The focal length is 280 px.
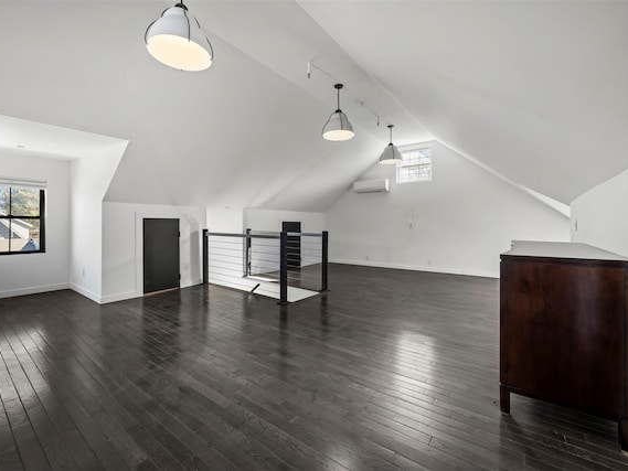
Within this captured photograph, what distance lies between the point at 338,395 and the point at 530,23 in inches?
95.5

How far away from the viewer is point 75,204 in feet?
17.1

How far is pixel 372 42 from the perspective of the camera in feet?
7.44

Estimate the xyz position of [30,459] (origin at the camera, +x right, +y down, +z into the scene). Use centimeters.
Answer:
(-159, 125, 153)

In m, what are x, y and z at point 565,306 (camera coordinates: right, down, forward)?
(1.57, 0.44, 1.83)

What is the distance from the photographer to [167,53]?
68.2 inches

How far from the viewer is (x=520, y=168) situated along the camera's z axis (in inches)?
150

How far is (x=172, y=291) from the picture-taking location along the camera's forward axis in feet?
17.3

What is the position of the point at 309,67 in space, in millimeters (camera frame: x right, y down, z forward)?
(-60, -2059, 3486)

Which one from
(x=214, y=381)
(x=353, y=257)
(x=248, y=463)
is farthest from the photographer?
(x=353, y=257)

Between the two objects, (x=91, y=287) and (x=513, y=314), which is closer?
(x=513, y=314)

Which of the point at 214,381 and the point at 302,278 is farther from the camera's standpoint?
the point at 302,278

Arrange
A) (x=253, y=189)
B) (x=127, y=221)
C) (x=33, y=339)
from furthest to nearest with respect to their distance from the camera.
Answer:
(x=253, y=189) → (x=127, y=221) → (x=33, y=339)

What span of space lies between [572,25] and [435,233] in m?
7.02

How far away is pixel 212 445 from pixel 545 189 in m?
5.11

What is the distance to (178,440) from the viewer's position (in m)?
1.69

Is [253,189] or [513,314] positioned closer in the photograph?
[513,314]

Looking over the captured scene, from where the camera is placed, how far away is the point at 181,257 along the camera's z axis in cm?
559

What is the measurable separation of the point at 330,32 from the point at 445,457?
3211 millimetres

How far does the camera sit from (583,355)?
1.78 meters

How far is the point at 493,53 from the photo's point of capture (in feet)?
5.06

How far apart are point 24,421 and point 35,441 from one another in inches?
11.7

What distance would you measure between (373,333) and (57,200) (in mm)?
6239
